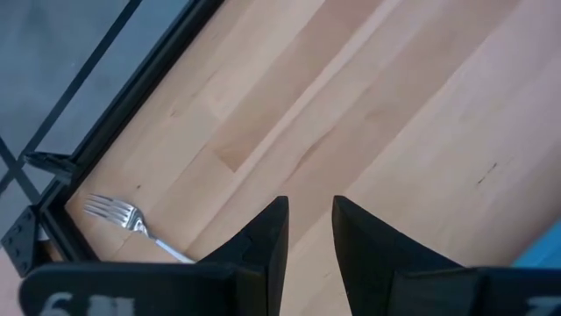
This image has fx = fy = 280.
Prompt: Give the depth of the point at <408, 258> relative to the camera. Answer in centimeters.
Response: 6.1cm.

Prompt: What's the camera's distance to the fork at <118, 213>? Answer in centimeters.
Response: 32.5cm.

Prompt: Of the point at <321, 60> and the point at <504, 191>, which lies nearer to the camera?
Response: The point at <504, 191>.

